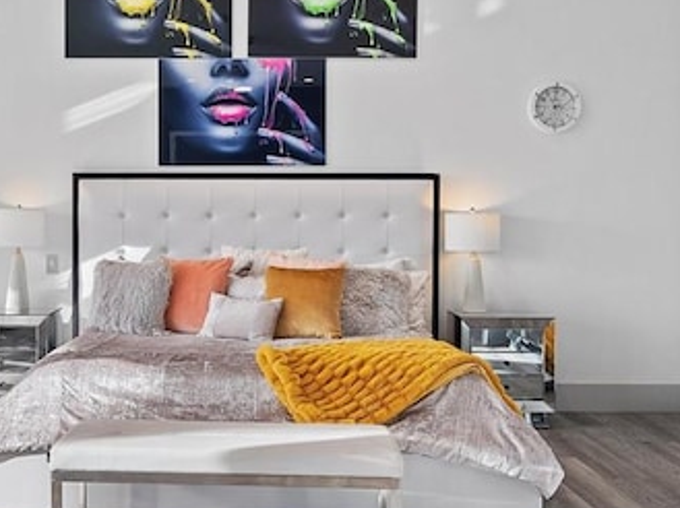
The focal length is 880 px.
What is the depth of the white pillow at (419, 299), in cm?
487.9
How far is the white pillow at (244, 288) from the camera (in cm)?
462.9
